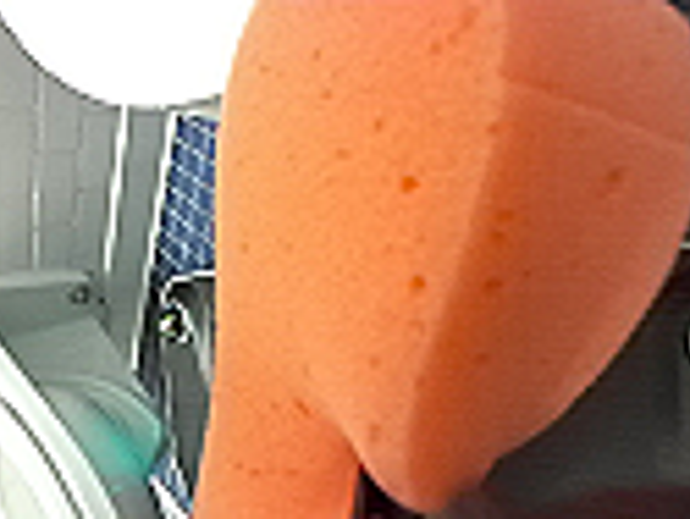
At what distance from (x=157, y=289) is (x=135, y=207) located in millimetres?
204

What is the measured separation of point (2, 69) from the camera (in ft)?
2.517

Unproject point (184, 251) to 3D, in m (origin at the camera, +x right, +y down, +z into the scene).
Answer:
(-0.353, -0.018, 1.044)

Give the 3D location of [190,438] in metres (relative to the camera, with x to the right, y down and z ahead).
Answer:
(-0.201, 0.233, 0.613)

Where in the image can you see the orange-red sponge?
(449, 234)

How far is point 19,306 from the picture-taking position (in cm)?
91.3

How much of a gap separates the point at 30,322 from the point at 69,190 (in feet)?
0.926

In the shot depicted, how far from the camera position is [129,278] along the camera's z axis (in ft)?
3.849

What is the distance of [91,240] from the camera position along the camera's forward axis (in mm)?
1052

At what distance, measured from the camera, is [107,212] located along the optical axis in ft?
3.457

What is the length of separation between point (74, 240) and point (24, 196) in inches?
6.05

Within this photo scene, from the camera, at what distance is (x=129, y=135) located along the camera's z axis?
1.008 m

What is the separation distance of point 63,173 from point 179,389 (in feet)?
1.905

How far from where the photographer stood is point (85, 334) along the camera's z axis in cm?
100.6

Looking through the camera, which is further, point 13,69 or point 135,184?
point 135,184

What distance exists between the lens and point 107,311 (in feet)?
3.825

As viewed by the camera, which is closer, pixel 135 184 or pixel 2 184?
pixel 2 184
